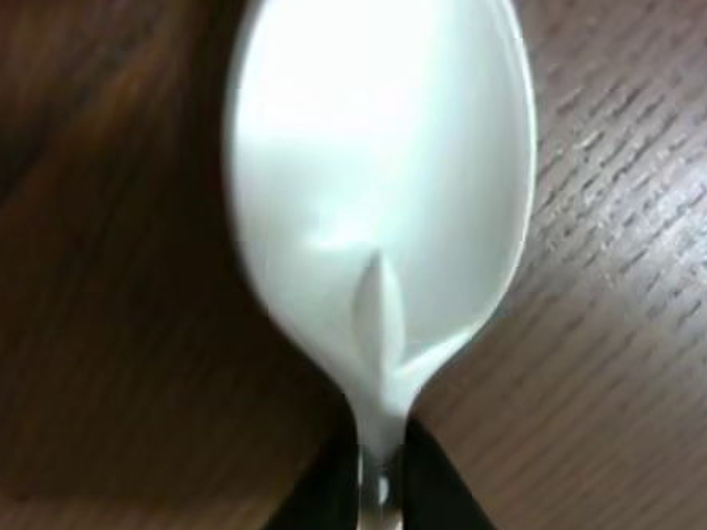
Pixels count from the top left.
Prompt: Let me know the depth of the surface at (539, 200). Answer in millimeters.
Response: Looks like 76 mm.

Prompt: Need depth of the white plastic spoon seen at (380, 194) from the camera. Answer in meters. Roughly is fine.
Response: Depth: 0.08 m.

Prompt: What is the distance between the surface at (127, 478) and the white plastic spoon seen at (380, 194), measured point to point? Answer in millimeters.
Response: roughly 73 mm

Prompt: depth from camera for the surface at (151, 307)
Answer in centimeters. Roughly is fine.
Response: About 9 cm from the camera.

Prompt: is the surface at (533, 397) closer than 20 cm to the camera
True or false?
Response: true

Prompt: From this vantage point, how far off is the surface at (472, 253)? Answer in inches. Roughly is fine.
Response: Depth: 3 in.

